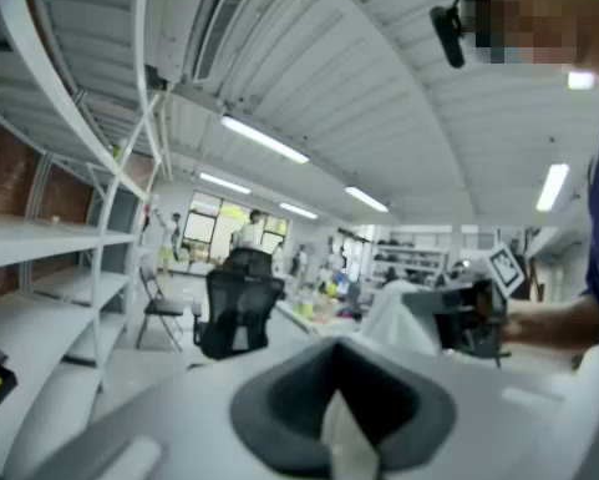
1. how far away is point (367, 215) from the camera in this shot
Give it in feet.
Point (367, 215) sits about 14.4 feet away.
2. In terms of distance to the camera, which is greater: point (442, 266) or point (174, 272)?
I think point (174, 272).
3. How far apart are point (274, 195) and point (367, 215) in real space, point to point in feet?
Looks like 7.8 feet.
4. Straight-line distance, point (174, 272) to point (217, 205) in feet?
Estimated: 7.1 feet.
